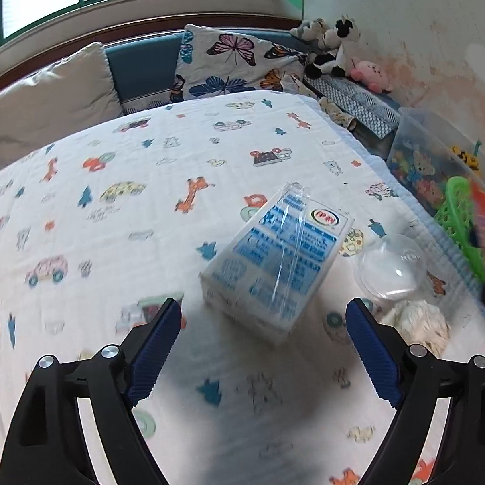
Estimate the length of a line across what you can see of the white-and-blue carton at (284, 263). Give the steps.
True size ≈ 6.1 cm
Opposite edges: (238, 234), (320, 285)
Apparent size = sqrt((320 - 238)^2 + (285 - 234)^2) = 97 px
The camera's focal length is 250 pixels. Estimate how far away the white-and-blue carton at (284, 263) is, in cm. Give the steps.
Depth = focal length * true size / apparent size = 250 * 6.1 / 97 = 15.7 cm
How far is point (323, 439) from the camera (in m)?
0.12
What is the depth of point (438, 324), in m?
0.12
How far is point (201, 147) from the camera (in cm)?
28.4
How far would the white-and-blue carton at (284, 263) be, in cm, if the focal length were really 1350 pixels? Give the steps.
Depth = focal length * true size / apparent size = 1350 * 6.1 / 97 = 84.9 cm
